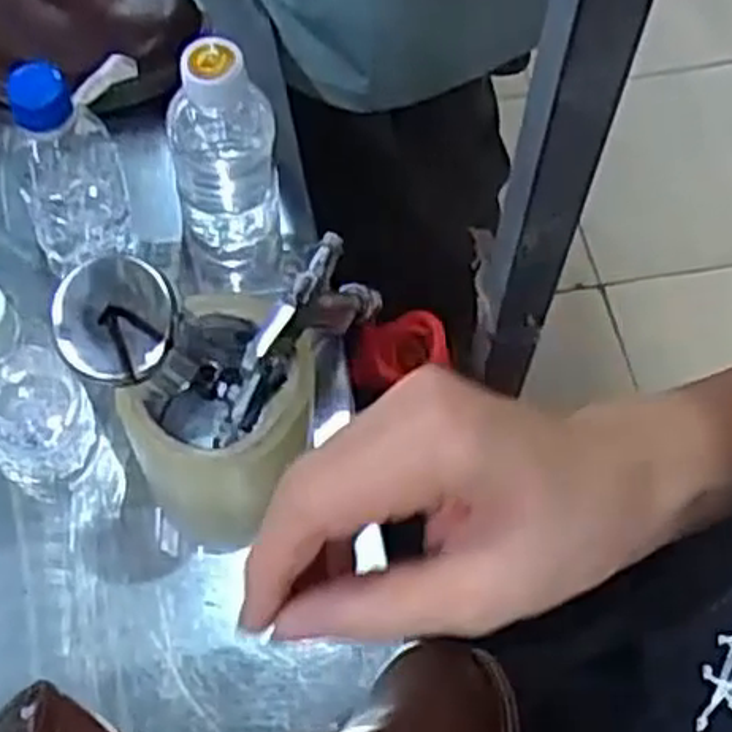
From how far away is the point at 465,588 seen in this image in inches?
11.48

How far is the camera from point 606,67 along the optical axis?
0.423 m

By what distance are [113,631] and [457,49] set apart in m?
0.452

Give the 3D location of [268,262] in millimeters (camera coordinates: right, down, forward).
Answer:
(-62, -65, 645)

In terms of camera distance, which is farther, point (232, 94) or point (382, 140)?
point (382, 140)

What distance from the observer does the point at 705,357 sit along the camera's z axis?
5.081 ft

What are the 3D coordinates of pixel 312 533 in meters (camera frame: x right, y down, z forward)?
(-0.015, 0.048, 0.286)

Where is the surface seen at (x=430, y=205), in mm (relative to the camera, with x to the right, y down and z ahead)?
(48, -121, 788)

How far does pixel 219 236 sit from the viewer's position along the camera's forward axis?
618mm

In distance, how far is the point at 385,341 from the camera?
27.12 inches

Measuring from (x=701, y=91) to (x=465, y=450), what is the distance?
1611mm

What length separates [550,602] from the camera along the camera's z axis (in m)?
0.301

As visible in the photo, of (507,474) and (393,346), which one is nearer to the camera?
(507,474)

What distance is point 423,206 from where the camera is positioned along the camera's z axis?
0.786 m

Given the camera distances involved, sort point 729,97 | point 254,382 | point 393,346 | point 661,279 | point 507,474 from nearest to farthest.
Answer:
point 507,474
point 254,382
point 393,346
point 661,279
point 729,97

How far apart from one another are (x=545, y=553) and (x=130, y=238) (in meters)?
0.398

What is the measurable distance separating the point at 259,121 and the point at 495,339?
0.185 m

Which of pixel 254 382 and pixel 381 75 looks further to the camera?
pixel 381 75

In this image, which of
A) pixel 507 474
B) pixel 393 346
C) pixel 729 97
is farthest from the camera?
pixel 729 97

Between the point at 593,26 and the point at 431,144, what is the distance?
1.170 ft

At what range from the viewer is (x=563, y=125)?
1.486 ft

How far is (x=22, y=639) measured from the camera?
0.507 meters

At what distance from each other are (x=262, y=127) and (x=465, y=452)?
0.363 meters
